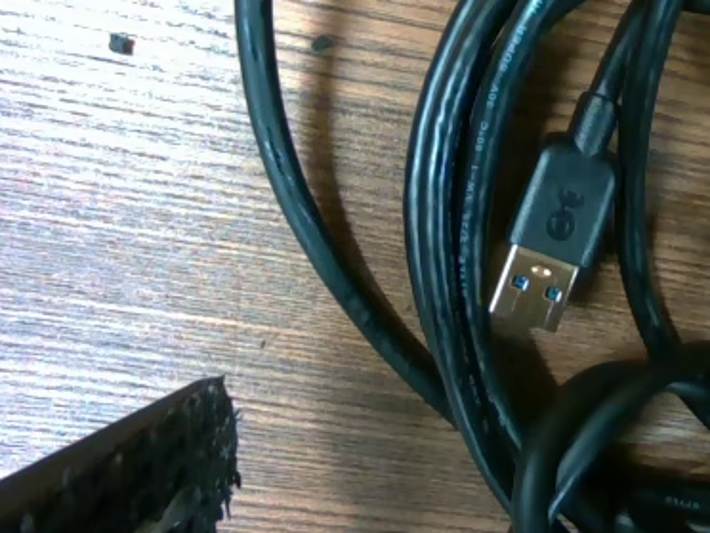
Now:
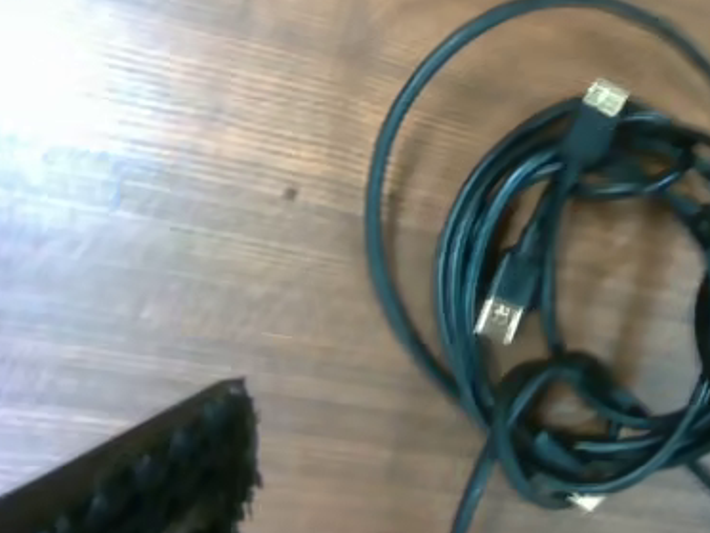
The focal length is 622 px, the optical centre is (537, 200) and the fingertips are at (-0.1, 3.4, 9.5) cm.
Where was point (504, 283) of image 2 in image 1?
[542, 211]
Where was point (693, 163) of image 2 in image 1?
out of view
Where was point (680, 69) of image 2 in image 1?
out of view
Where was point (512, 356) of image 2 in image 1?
[572, 349]
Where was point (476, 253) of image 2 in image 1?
[478, 150]
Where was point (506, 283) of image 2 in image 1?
[546, 210]
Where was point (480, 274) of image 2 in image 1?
[489, 193]
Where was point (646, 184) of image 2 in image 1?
out of view
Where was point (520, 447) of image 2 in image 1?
out of view
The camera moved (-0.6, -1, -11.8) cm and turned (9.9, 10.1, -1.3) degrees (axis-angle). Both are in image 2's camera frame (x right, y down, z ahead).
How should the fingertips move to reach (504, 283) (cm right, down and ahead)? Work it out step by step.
In image 1: (542, 211)
Lens distortion: small
Without the rotation = (542, 211) rotated by (-9.9, -10.1, 1.3) degrees = (429, 320)
Disparity in x = 429 - 504 = -75 px
Pixels from centre = 429 - 537 = -108 px
Depth = (focal length · move right - pixels from centre · move ahead) / disparity = (622 · (-0.6) - (-108) · (-11.8)) / (-75) = (-373.2 - 1274.4) / (-75) = -1647.6 / (-75) = 22.0 cm
Right of the camera = (x - centre x) · depth / focal length = (504 - 537) · 22.0 / 622 = -1.2 cm
Down from the camera = (y - centre y) · depth / focal length = (283 - 200) · 22.0 / 622 = 2.9 cm
From the fingertips = (right, down, depth) - fingertips = (-1.2, 2.9, 22.0) - (-0.1, 3.4, 9.5) = (-1.1, -0.5, 12.5) cm
Between the fingers? no
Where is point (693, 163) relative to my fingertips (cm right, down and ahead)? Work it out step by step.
In image 1: out of view, so can't triangulate
Depth by eye ≈ 22.3 cm
Right of the camera = (x - centre x) · depth / focal length = (693 - 537) · 22.3 / 622 = 5.6 cm
Down from the camera = (y - centre y) · depth / focal length = (163 - 200) · 22.3 / 622 = -1.3 cm
From the fingertips = (right, down, depth) - fingertips = (5.6, -1.3, 22.3) - (-0.1, 3.4, 9.5) = (5.7, -4.7, 12.8) cm
Between the fingers? no
